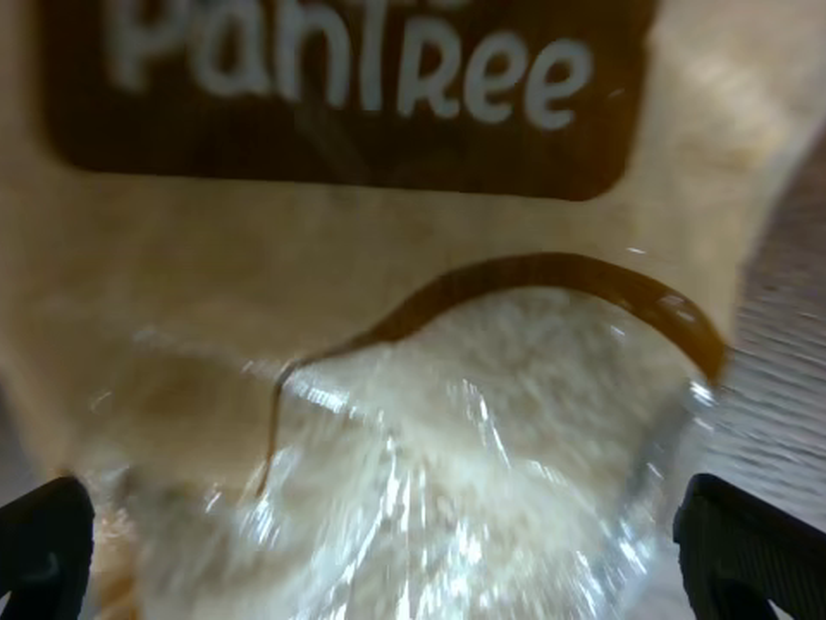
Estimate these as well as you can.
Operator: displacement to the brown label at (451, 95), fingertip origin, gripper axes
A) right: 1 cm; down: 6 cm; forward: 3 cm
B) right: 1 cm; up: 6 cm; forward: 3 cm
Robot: B
